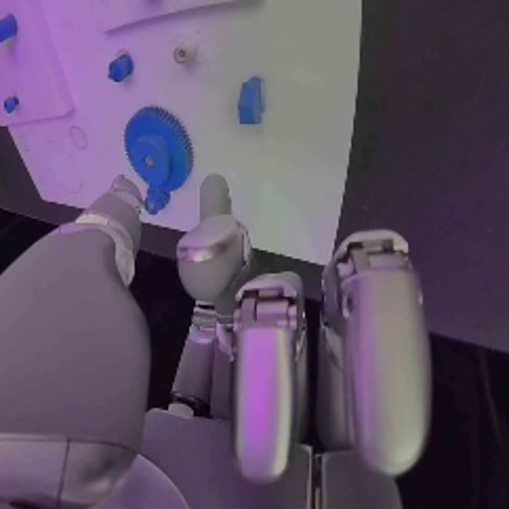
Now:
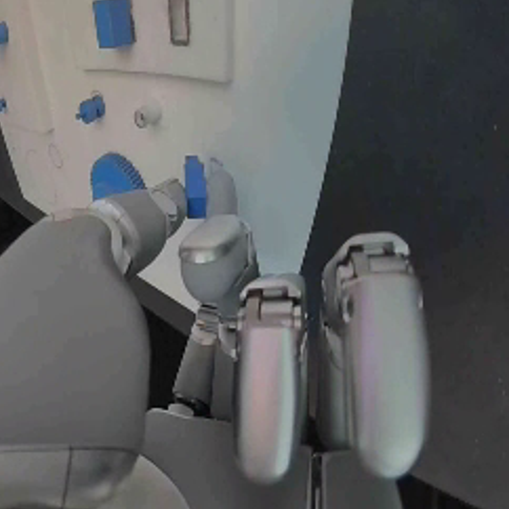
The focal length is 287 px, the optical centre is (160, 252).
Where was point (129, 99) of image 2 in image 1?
[162, 45]
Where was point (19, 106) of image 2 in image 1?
[34, 97]
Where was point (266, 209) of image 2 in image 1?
[310, 110]
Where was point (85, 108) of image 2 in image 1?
[115, 67]
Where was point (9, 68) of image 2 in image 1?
[19, 61]
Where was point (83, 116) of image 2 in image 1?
[114, 76]
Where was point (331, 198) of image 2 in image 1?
[367, 82]
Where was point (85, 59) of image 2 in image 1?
[110, 19]
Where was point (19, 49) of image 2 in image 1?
[30, 36]
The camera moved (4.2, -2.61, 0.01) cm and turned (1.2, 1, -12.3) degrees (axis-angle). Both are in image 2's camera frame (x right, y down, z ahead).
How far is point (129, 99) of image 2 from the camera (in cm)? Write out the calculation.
Same point in image 1: (162, 45)
Lens distortion: too large to triangulate
Estimated depth ≈ 18.1 cm
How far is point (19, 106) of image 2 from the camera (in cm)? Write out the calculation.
Same point in image 1: (34, 97)
Lens distortion: too large to triangulate
Estimated depth ≈ 25.5 cm
